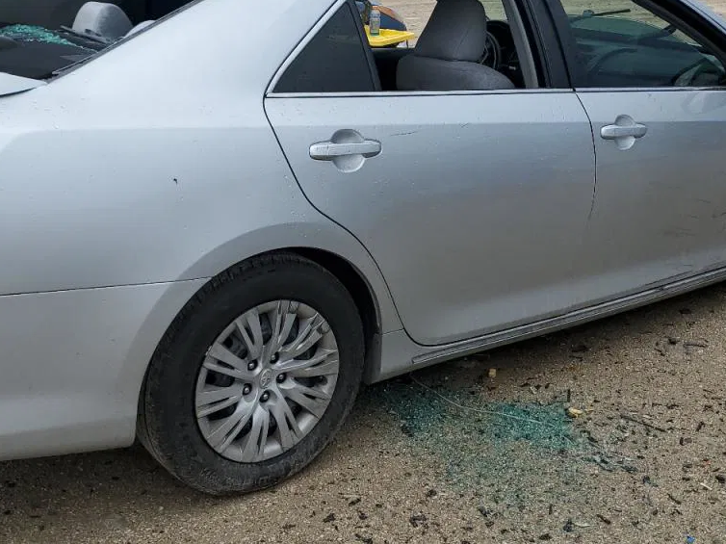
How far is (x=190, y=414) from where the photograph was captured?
299cm

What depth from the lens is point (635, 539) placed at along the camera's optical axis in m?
3.16

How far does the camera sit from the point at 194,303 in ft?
9.44

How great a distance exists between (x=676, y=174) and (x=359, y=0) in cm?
146

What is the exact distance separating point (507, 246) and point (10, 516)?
175 cm

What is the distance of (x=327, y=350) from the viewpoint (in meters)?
3.25

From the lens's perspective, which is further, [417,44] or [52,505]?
[417,44]

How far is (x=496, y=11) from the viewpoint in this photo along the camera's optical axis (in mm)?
4073

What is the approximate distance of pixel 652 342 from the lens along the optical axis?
4564 mm

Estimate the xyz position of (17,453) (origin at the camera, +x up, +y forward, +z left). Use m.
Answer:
(-0.46, 2.79, 0.89)

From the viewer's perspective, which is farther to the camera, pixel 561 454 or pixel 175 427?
pixel 561 454

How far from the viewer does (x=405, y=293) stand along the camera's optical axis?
3.38 m

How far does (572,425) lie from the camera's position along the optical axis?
3.82 meters

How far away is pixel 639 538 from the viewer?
10.4ft

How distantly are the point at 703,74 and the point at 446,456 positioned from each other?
1914mm

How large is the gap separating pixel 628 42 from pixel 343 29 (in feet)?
4.79

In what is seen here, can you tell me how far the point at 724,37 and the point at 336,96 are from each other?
2.00m

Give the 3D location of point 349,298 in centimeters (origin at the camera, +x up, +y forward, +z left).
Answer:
(-8, 324, 4)

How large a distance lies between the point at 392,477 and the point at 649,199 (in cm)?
145

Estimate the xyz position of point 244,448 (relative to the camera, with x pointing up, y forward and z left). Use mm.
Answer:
(-507, 3169, 344)

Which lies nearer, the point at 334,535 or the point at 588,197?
the point at 334,535
